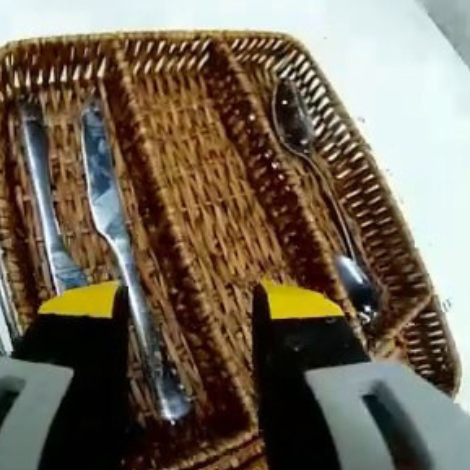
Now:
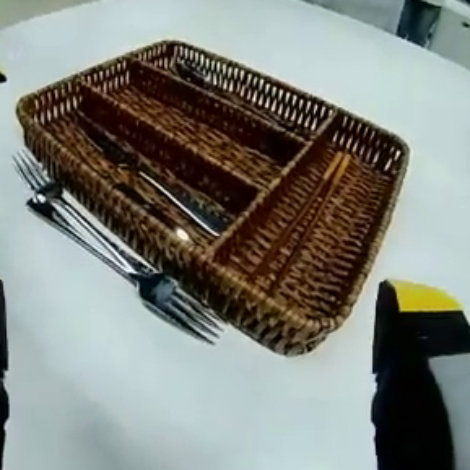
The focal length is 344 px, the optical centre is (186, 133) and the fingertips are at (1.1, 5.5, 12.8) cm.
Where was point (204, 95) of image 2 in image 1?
[279, 162]
